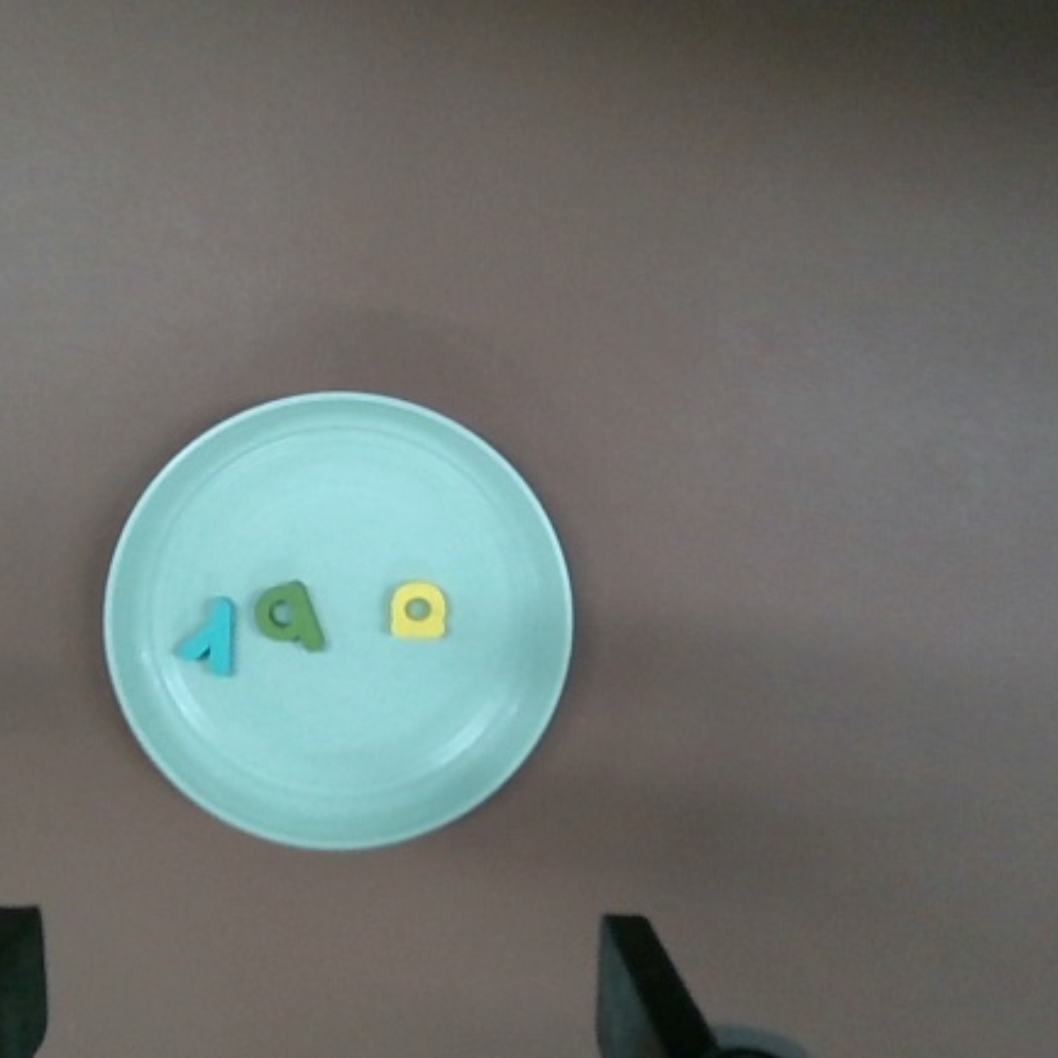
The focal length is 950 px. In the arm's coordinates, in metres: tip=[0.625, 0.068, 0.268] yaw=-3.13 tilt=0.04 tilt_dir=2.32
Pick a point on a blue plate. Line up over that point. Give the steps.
Blue plate: at (355, 744)
Going straight down, the gripper lands at: (347, 639)
Offset right in the image ~ 0.002 m
Offset up in the image ~ -0.049 m
Image right, in the arm's axes = (cos(yaw), sin(yaw)) = (cos(-3.13), sin(-3.13)) = (-1.000, -0.012)
Image up, in the arm's axes = (-sin(yaw), cos(yaw)) = (0.012, -1.000)
Move = offset right * image right + offset up * image up = 0.002 * (-1.000, -0.012) + (-0.049) * (0.012, -1.000) = (-0.003, 0.049) m
Target = tip + move = (0.625, 0.068) + (-0.003, 0.049) = (0.622, 0.117) m
Distance to move = sqrt((-0.003)**2 + 0.049**2) = 0.049 m
Already lined up (within 0.02 m)? 0.049 >= 0.02, so no
